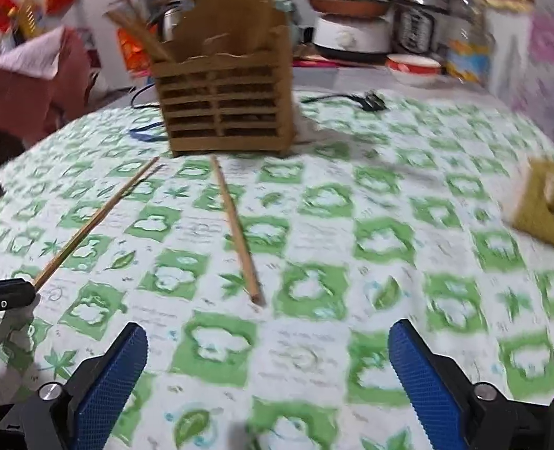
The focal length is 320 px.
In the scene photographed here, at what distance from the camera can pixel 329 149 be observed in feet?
1.13

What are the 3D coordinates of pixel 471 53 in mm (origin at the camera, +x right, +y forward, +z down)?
(444, 558, -395)

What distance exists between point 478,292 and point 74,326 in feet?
0.87

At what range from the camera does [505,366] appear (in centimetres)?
13.2

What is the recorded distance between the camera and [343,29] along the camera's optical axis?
2.437ft

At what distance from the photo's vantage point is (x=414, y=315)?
0.17 metres

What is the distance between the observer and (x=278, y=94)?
0.30 metres

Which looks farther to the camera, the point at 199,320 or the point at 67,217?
the point at 67,217

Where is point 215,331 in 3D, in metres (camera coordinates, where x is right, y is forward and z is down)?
(-0.035, 0.173, 0.060)

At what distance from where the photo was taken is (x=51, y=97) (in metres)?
1.44

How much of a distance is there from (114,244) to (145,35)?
0.21 meters

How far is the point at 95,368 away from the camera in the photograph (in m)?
0.08

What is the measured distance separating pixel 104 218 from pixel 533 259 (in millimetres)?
373

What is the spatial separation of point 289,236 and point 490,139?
1.132ft

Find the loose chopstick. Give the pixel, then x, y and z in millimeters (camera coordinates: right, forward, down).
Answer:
(237, 232), at (-29, 238, 5)

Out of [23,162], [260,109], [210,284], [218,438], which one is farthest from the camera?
[23,162]

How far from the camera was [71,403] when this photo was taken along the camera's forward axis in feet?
0.20

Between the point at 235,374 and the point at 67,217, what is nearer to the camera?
the point at 235,374

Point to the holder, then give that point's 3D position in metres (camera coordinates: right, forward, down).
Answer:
(226, 106), at (-0.053, 0.324, -0.126)
